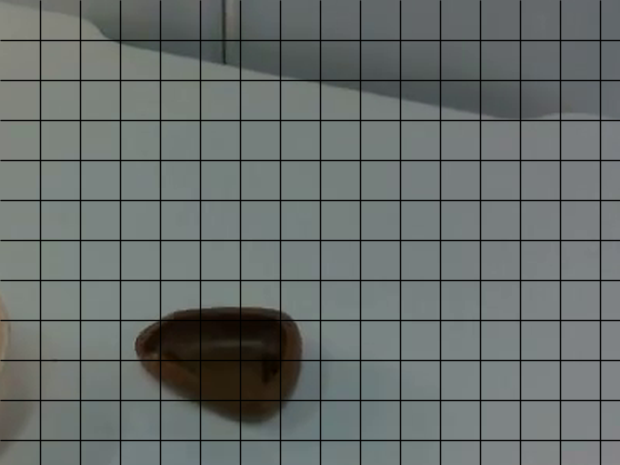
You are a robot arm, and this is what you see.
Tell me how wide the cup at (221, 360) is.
8.9 centimeters
